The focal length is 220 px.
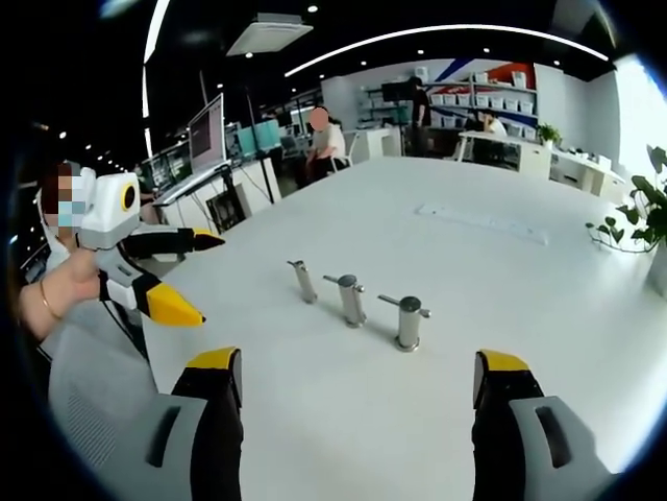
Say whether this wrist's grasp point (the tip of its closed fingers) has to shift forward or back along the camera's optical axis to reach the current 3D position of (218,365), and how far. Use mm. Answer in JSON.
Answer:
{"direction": "back", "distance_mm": 46}

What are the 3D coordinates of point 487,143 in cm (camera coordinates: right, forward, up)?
(238.7, 285.8, 189.8)

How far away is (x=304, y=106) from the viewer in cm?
490.1

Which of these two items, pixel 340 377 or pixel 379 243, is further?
pixel 379 243

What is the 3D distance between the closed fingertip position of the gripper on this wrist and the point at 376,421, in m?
0.093

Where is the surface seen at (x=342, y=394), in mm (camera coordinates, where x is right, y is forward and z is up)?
(-5, 182, -134)

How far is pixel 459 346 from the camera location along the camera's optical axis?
20.1 centimetres

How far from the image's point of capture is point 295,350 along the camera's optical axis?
0.762ft

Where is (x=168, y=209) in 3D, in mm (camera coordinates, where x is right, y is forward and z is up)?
(-1512, 1376, 384)

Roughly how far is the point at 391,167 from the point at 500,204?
0.495 meters

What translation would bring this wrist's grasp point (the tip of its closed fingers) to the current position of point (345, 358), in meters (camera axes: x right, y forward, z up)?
(-0.006, 0.091, -0.048)

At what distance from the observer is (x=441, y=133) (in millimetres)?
4206

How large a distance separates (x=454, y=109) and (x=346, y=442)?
18.861ft

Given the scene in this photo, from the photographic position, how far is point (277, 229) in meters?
0.508

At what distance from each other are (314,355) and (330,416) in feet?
0.247

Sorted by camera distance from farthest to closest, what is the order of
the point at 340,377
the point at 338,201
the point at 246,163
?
the point at 246,163, the point at 338,201, the point at 340,377

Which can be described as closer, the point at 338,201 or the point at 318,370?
the point at 318,370

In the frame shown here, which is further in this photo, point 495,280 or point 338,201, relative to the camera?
point 338,201

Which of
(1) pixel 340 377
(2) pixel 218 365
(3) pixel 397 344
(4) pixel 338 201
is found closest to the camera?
(2) pixel 218 365

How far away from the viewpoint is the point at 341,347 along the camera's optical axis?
22.9 cm

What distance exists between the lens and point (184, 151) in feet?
11.472

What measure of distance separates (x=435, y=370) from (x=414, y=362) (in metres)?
0.023

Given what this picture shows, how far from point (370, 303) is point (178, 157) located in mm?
5358

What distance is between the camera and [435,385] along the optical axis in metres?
0.172

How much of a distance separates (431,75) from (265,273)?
20.010 feet

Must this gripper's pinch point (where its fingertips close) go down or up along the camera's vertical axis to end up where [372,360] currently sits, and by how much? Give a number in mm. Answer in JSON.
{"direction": "down", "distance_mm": 48}

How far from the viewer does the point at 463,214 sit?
0.435 metres
